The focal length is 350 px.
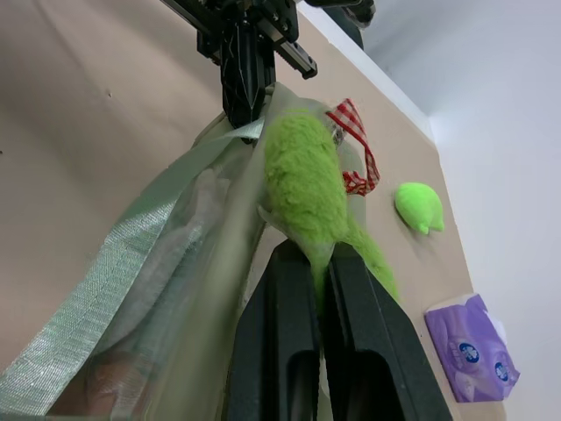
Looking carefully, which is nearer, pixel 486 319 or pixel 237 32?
pixel 237 32

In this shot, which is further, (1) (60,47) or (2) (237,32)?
(1) (60,47)

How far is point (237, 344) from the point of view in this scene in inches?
2.48

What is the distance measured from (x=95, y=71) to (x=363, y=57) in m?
0.663

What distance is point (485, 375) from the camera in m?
0.393

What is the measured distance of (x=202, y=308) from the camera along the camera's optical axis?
89 millimetres

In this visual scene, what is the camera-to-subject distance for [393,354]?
60mm

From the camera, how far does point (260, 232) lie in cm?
10.6

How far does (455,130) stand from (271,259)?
83.9cm

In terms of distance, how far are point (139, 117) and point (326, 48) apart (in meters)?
0.492

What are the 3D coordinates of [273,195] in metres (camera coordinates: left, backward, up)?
(0.001, -0.089, 0.004)

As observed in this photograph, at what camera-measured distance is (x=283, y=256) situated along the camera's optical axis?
79mm

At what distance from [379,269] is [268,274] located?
48mm

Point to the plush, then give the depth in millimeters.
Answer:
(298, 185), 84 millimeters

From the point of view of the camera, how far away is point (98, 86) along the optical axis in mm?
281

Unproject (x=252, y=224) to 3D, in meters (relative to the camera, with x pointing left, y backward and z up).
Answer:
(0.007, -0.103, -0.004)

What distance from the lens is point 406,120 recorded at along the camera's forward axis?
812 millimetres

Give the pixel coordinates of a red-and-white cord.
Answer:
(356, 148)

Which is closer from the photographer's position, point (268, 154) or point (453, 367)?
point (268, 154)
